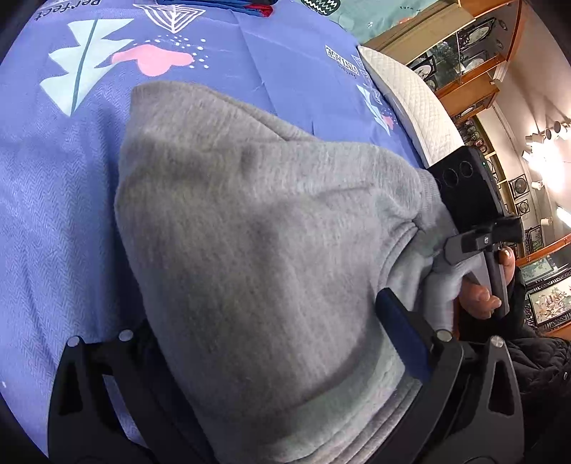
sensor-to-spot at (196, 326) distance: 0.072 m
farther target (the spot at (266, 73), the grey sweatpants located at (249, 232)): The spot at (266, 73)
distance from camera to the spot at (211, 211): 0.084 m
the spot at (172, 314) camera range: 0.072 m
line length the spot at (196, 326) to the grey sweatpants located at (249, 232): 0.043 m
